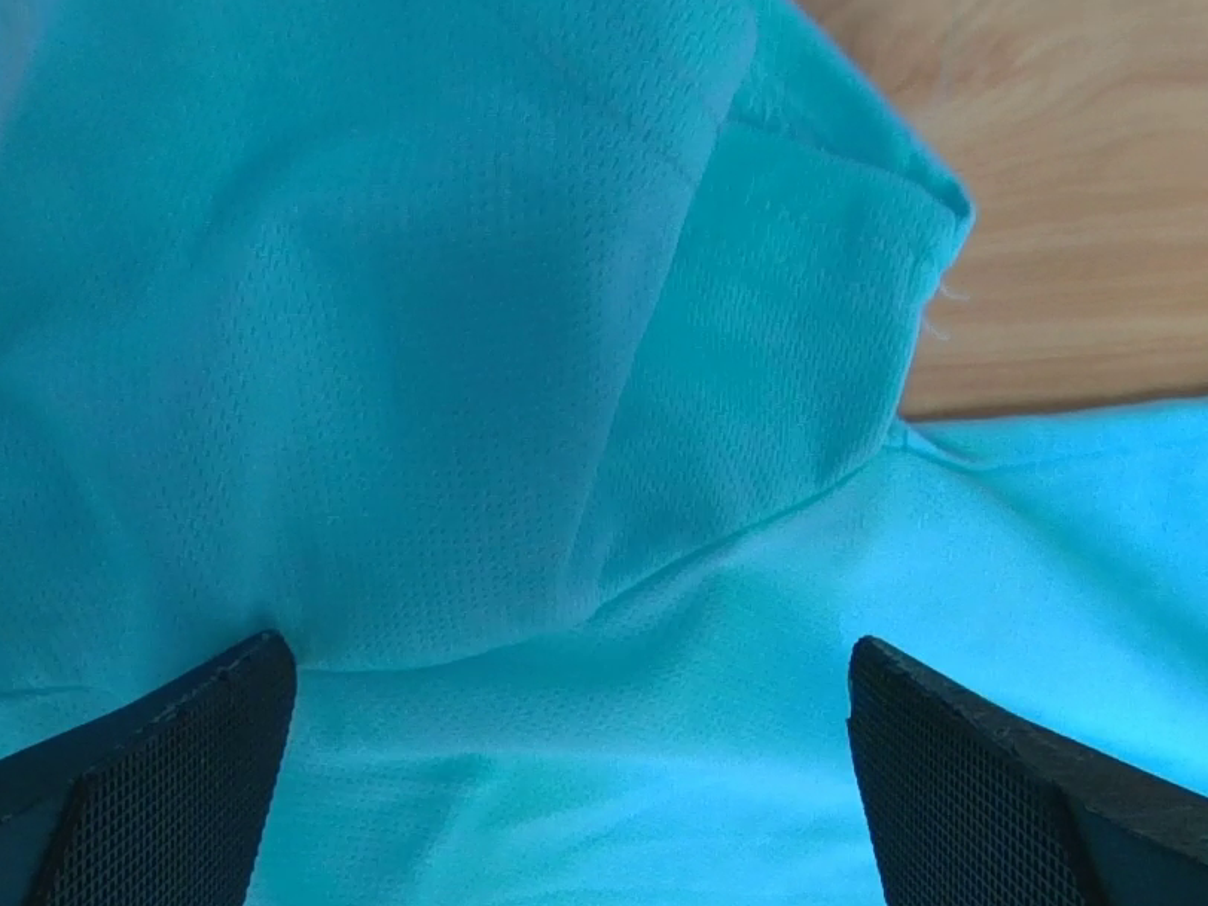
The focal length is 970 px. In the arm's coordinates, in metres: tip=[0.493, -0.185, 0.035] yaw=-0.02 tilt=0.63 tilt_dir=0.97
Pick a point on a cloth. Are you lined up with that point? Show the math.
Cloth: pixel (363, 311)
Spot straight below the gripper: (538, 618)
Error right in the image ≈ -0.025 m
Error up in the image ≈ 0.052 m
Image right, in the arm's axes = (cos(yaw), sin(yaw)) = (cos(-0.02), sin(-0.02)) = (1.000, -0.020)
Image up, in the arm's axes = (-sin(yaw), cos(yaw)) = (0.020, 1.000)
Move = error right * image right + error up * image up = -0.025 * (1.000, -0.020) + 0.052 * (0.020, 1.000) = (-0.024, 0.052) m
Goal = tip + move = (0.493, -0.185) + (-0.024, 0.052) = (0.469, -0.133) m
Length of the move = sqrt((-0.024)^2 + 0.052^2) = 0.057 m
Lined up (within 0.02 m)? 0.057 >= 0.02, so no
